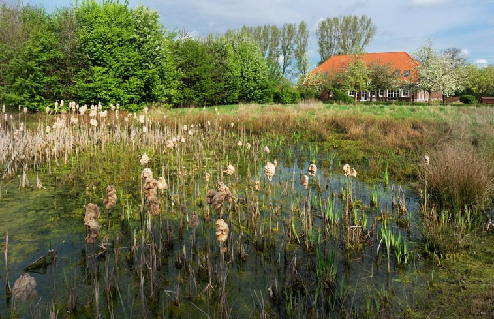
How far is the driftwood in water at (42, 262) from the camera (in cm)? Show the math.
Edges: (27, 272), (56, 250)
Real span ≈ 37.2 cm
Apparent span = √((56 − 27)² + (272 − 250)²) = 36 px
Focal length ≈ 340 px
Distance from the camera = focal length × real span ÷ apparent span = 340 × 37.2 ÷ 36 = 351.3 cm
